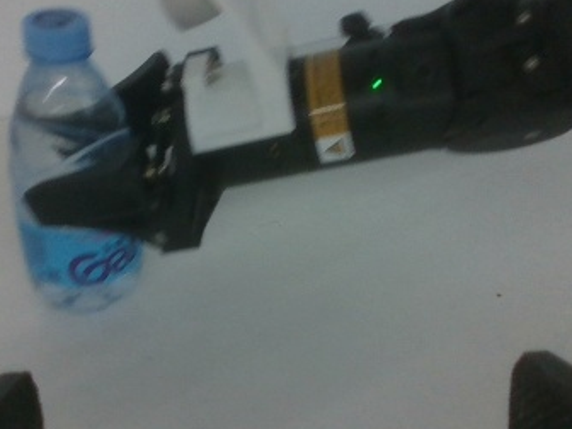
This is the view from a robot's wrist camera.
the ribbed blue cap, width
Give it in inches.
1.1 inches
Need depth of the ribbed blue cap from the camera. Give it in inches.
13.8 inches
